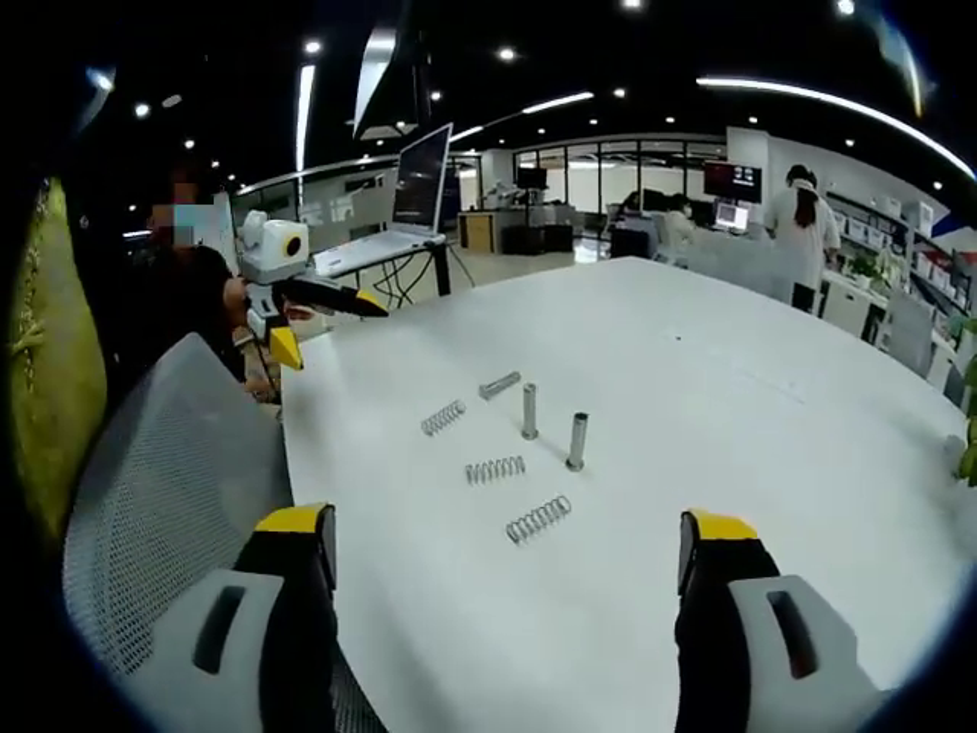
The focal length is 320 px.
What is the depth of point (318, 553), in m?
0.071
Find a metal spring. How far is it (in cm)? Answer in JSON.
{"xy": [557, 507], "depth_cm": 24.4}
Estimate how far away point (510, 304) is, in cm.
67.1
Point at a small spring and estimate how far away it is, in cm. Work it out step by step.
Location: (483, 472)
Endpoints: (466, 476), (524, 463)
Size in pixels = sqrt((524 - 466)**2 + (476 - 463)**2) = 59 px
Physical size ~ 5.5 cm
Distance = focal length * physical size / size in pixels = 320 * 5.5 / 59 = 29.8 cm
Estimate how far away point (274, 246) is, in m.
0.250
